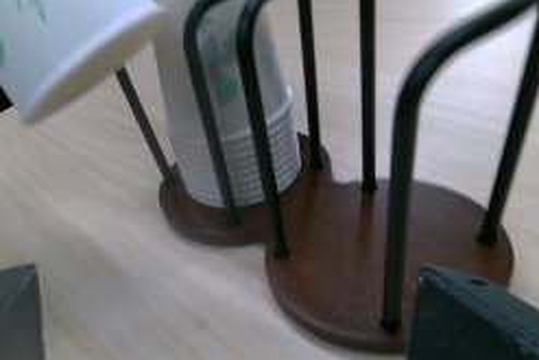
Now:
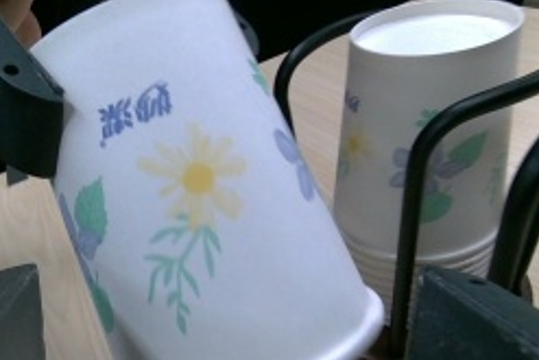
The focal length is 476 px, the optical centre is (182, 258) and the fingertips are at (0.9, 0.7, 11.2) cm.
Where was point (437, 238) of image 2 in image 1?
[234, 119]
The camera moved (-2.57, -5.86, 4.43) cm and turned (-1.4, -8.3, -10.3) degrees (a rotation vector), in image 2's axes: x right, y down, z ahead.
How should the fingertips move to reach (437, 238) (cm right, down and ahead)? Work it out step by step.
In image 1: (234, 119)
Lens distortion: small
With the camera's turn undone = (234, 119) rotated by (1.4, 8.3, 10.3) degrees = (332, 120)
Disparity in y = 120 - 238 = -118 px
Pixels from centre = 120 - 258 = -138 px
Depth = (focal length * move down - pixels from centre * move ahead) / disparity = (476 * (-5.86) - (-138) * 4.43) / (-118) = (-2789.36 - (-611.34)) / (-118) = -2178.02 / (-118) = 18.5 cm
Right of the camera = (x - centre x) * depth / focal length = (437 - 182) * 18.5 / 476 = 9.9 cm
Down from the camera = (y - centre y) * depth / focal length = (238 - 258) * 18.5 / 476 = -0.8 cm
From the fingertips = (right, down, depth) - fingertips = (9.9, -0.8, 18.5) - (0.9, 0.7, 11.2) = (9.0, -1.5, 7.3) cm
Between the fingers? no
